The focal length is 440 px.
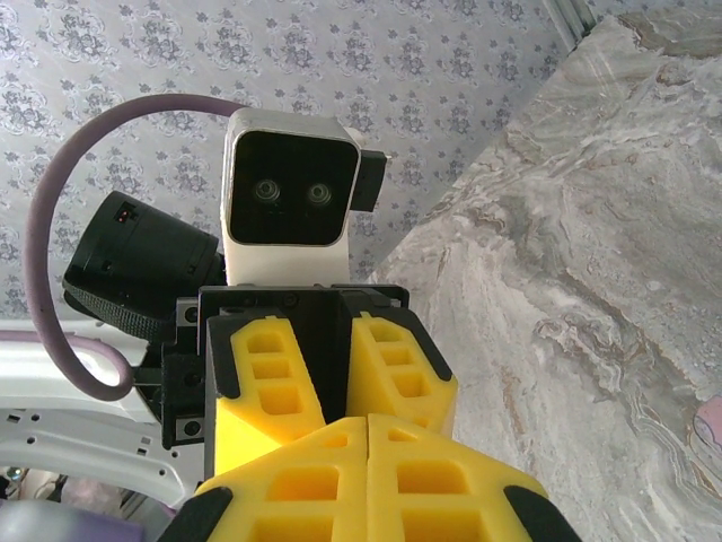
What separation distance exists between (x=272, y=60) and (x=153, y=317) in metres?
0.501

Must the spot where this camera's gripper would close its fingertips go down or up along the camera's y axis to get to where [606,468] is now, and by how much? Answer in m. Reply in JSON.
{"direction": "down", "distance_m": 0.115}

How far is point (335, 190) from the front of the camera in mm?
168

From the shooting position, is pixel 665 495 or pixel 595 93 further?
pixel 595 93

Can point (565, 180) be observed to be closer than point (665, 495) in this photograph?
No

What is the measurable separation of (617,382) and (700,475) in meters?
0.084

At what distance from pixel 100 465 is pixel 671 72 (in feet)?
2.349

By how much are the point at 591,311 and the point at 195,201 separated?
52.6 centimetres

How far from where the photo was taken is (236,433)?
92 mm

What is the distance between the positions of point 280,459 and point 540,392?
38.2 centimetres

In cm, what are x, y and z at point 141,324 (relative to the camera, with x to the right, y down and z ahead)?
(-10.4, 2.5, 20.6)

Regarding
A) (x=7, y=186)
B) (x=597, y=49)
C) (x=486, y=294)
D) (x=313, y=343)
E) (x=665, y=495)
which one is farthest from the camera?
(x=597, y=49)

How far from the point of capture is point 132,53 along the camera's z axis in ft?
1.791

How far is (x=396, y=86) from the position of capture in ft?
2.191

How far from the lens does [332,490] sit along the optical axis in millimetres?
72

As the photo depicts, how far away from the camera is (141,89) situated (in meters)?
0.564

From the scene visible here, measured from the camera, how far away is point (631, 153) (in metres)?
0.480

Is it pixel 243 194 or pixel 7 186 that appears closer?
pixel 243 194

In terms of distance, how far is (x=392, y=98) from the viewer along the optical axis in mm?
672

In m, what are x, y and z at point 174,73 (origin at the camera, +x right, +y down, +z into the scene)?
(-0.246, -0.255, 0.569)

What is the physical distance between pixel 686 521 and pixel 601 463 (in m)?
0.060

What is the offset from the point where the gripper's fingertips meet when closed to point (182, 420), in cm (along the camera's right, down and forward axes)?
(-6.3, 1.6, 5.7)

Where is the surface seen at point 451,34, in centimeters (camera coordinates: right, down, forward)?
(13.4, -35.7, 66.2)

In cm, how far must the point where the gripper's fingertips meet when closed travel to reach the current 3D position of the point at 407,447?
2.0

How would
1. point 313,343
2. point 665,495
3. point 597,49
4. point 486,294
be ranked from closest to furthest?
1. point 313,343
2. point 665,495
3. point 486,294
4. point 597,49

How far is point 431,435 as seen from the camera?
0.262ft

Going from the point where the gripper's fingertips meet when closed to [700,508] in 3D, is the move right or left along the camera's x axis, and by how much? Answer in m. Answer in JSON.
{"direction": "right", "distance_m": 0.217}
